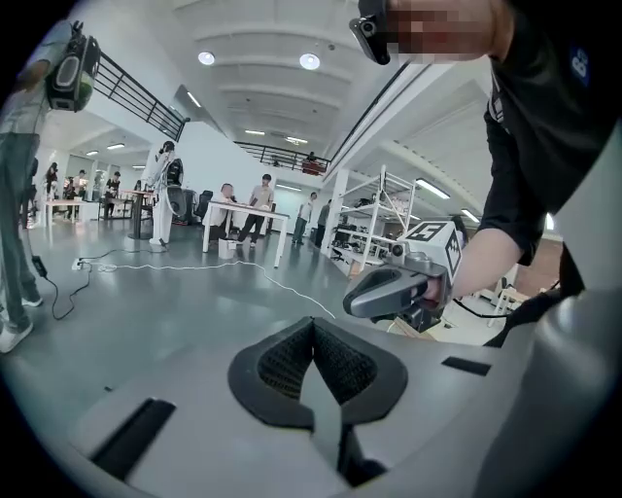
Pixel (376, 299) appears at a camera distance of 0.15m.
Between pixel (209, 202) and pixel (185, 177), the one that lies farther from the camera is pixel (185, 177).
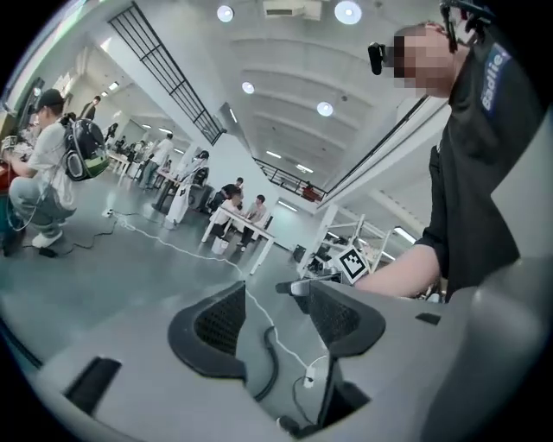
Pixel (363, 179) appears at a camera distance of 2.17m.
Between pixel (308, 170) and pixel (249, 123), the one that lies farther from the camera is pixel (308, 170).
